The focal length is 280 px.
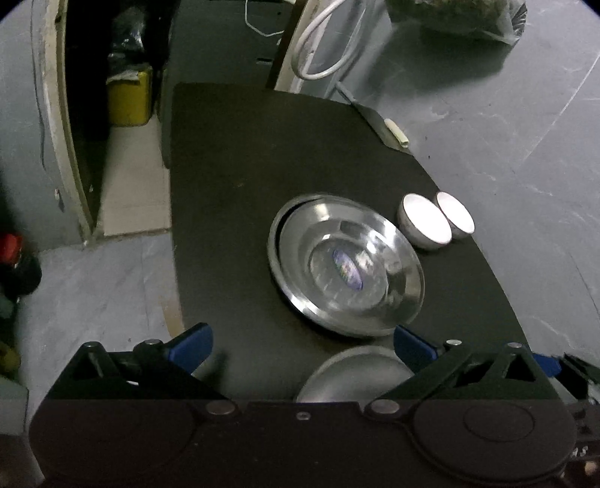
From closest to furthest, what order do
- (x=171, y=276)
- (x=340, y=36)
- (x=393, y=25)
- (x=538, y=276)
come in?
1. (x=538, y=276)
2. (x=393, y=25)
3. (x=340, y=36)
4. (x=171, y=276)

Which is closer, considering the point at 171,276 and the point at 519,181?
the point at 519,181

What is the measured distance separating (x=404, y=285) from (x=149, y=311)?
916 millimetres

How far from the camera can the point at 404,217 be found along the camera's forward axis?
347mm

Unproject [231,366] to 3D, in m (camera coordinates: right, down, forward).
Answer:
(-0.057, 0.084, 0.205)

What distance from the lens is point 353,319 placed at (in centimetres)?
24.1

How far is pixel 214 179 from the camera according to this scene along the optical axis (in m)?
0.310

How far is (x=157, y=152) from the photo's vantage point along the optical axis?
1.325 metres

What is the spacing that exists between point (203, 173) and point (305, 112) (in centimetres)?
28.5

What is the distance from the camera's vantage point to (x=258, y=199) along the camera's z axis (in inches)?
12.40

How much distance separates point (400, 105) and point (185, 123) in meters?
0.480

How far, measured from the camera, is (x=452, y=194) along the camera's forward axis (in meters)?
0.491

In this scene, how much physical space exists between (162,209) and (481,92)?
1.246 metres

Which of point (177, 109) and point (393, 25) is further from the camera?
point (393, 25)

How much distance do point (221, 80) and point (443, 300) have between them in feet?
3.843

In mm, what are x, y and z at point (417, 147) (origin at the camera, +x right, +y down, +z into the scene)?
(250, -245, 546)

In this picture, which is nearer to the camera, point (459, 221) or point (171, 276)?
point (459, 221)

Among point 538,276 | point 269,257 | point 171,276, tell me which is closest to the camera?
point 269,257

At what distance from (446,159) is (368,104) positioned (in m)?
0.292

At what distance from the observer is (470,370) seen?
81mm

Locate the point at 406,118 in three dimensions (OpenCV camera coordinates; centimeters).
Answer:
(23.5, -32.2, 55.5)

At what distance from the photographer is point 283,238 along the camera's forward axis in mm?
258

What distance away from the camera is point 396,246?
309 mm
